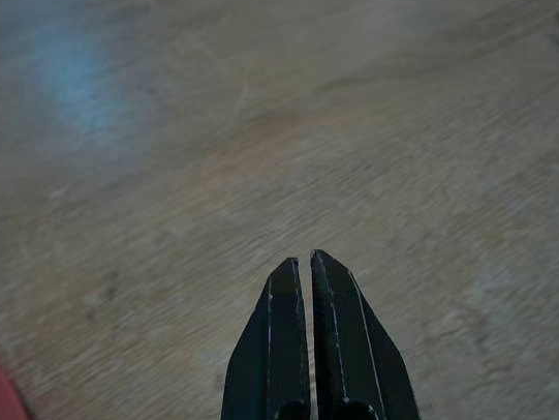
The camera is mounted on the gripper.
Need the farther of the spot at pixel [34, 373] and the spot at pixel [480, 198] from the camera.
=> spot at pixel [480, 198]
Need the farther of the spot at pixel [156, 175] and the spot at pixel [13, 263] from the camera.
=> spot at pixel [156, 175]
Need the farther of the spot at pixel [251, 216] and the spot at pixel [214, 127] from the camera.
=> spot at pixel [214, 127]
Can you measure the spot at pixel [214, 127] to the spot at pixel [480, 198] in meters? Digits only.
=> 0.148
Find the depth of the spot at pixel [387, 75]. Report lengths in meters. Digits only.
=> 0.275
